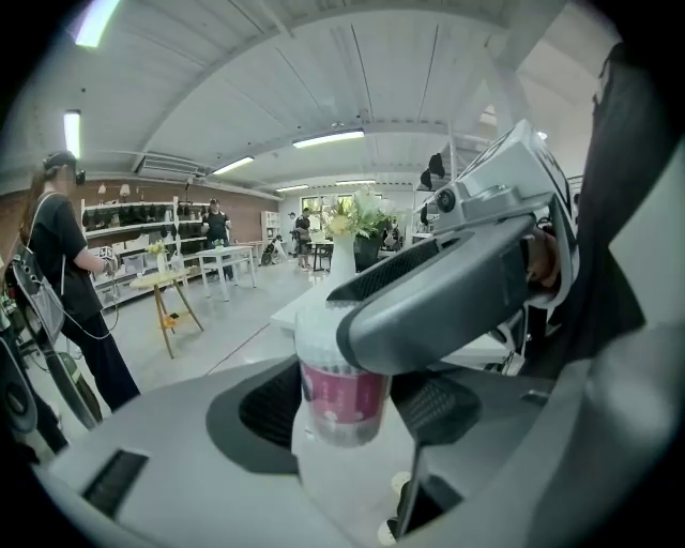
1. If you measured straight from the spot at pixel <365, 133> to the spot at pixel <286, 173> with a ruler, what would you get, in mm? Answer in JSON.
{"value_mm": 3022}
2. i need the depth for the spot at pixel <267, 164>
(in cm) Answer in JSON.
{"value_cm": 341.6}
